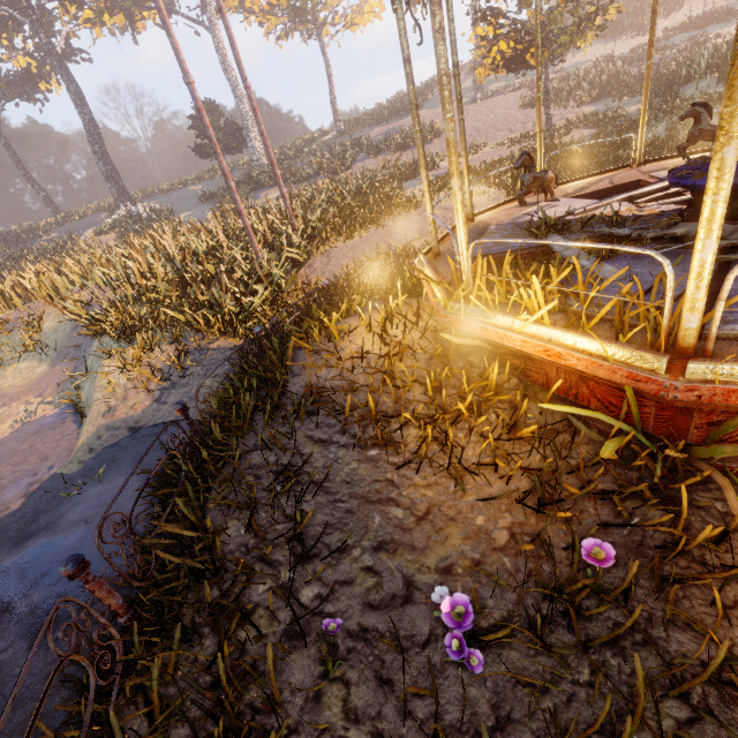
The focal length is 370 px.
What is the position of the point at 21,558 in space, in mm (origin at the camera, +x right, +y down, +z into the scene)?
(-4612, 2516, 4895)

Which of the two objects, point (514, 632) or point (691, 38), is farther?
point (691, 38)

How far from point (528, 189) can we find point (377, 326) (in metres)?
3.86

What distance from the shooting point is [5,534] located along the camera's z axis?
540 centimetres

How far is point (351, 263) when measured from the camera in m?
9.49

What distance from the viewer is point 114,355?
8008 millimetres

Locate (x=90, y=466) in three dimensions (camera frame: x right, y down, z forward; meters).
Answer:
(-4.83, 1.69, 6.39)

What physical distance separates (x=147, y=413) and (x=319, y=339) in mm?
4397

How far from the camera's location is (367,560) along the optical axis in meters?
2.81

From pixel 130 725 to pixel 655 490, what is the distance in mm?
4008

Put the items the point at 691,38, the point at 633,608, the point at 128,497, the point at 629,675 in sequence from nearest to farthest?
the point at 629,675 → the point at 633,608 → the point at 128,497 → the point at 691,38

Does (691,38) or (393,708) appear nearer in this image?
(393,708)

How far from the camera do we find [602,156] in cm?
1140

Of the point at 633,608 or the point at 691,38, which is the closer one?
the point at 633,608

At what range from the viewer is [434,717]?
76.8 inches

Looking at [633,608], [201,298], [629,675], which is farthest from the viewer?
[201,298]

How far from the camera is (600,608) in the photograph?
2002 mm

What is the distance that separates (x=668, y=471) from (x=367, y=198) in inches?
496

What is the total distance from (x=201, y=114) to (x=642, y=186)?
9.11 metres

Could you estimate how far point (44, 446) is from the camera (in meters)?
7.44

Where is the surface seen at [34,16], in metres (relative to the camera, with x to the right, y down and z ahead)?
(-24.53, -25.79, 27.02)

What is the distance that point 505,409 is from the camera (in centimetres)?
365

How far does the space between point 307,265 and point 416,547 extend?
8.70m
